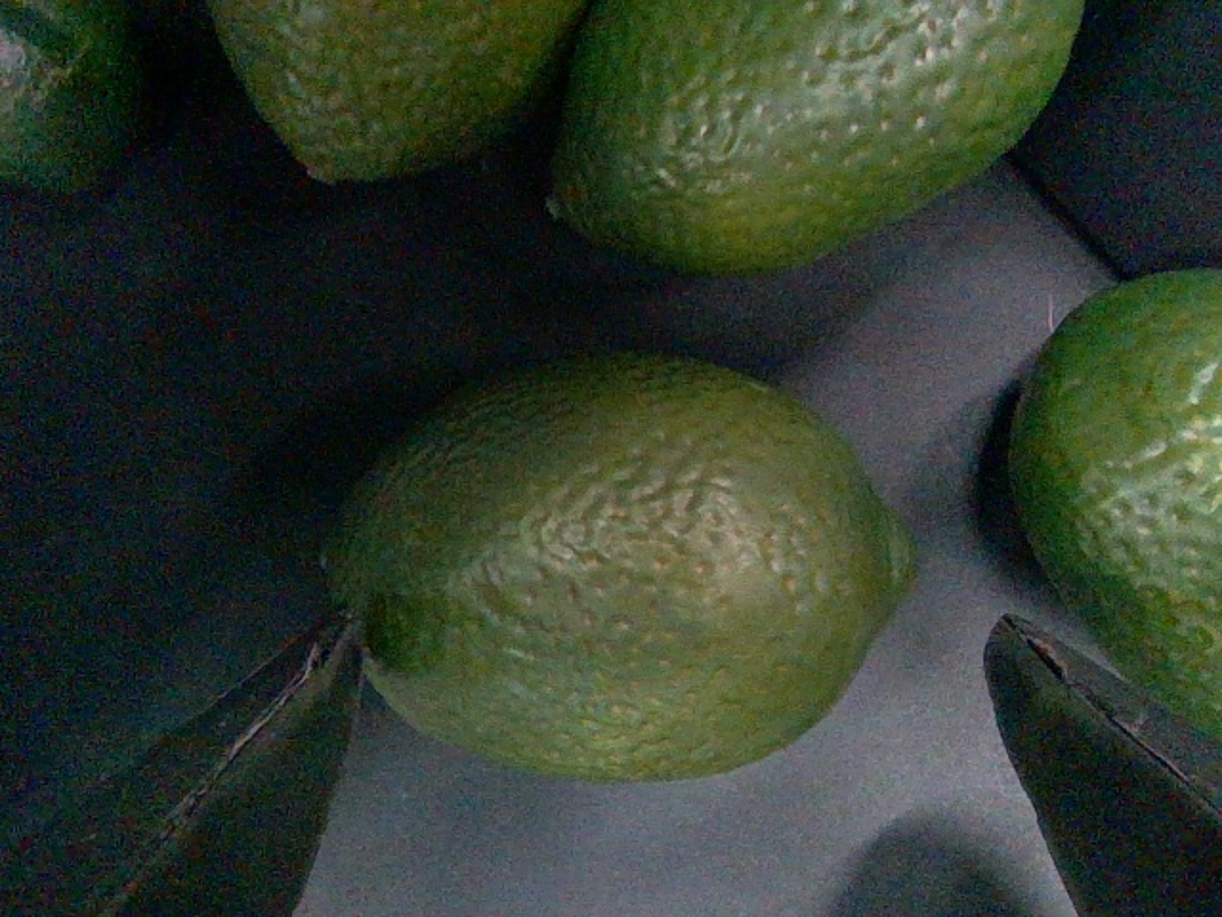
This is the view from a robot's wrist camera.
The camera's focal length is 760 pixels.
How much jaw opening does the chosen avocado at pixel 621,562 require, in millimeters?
59 millimeters
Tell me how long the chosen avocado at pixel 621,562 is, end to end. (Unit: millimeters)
89 millimeters
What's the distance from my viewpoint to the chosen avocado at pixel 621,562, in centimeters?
9.2 centimeters
